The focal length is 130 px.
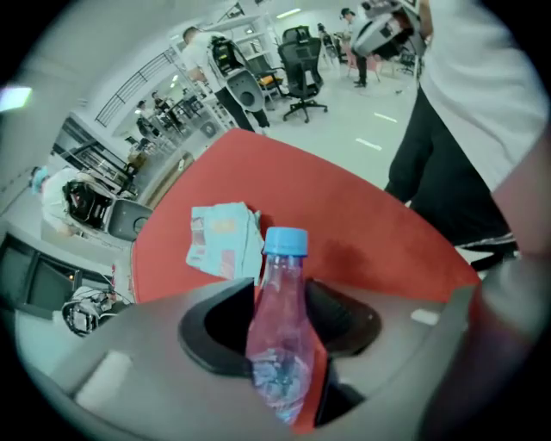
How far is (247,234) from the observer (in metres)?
0.176

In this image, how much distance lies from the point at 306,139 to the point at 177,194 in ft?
4.854

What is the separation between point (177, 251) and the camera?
22.8 cm

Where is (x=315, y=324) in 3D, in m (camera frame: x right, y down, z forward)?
(0.027, 0.077, 0.074)

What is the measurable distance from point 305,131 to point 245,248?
5.704 feet

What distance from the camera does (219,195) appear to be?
247 millimetres

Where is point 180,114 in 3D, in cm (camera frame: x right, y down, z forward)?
(-273.3, -284.9, 261.4)

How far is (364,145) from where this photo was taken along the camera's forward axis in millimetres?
1106

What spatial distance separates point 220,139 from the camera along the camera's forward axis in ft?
1.189

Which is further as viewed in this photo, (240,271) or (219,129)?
(219,129)

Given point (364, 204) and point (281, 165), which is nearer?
point (364, 204)

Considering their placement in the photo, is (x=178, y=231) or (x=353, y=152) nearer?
(x=178, y=231)

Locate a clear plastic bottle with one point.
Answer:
(280,332)

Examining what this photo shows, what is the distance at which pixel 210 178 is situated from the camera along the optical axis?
285mm

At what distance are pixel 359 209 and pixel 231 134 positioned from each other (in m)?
0.399

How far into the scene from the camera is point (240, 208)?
0.197 meters

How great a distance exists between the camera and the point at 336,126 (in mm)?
1335

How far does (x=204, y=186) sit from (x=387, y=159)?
4.914 ft
